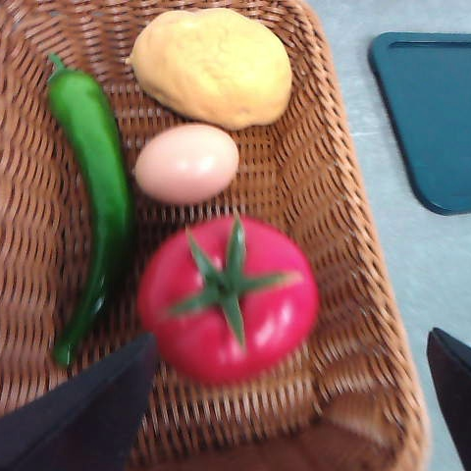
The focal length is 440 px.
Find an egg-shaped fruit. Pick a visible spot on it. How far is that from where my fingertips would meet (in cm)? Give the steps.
Where the fingertips would meet: at (297, 343), depth: about 12.3 cm
Egg-shaped fruit: at (186, 162), depth: about 24.9 cm
Forward = object depth - fingertip depth = 24.9 - 12.3 = 12.6 cm
Right of the fingertips: about -6.1 cm
Down from the fingertips: about -7.1 cm
Distance = sqrt(forward^2 + right^2 + down^2) = sqrt(12.6^2 + (-6.1)^2 + (-7.1)^2) = 15.7 cm
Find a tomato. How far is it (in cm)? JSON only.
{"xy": [228, 297], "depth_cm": 19.2}
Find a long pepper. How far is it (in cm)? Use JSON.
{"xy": [95, 206], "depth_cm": 24.1}
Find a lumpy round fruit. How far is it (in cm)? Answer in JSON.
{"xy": [214, 65], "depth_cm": 25.3}
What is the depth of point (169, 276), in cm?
20.0
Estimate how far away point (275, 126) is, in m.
0.313
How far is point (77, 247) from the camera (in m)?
0.255
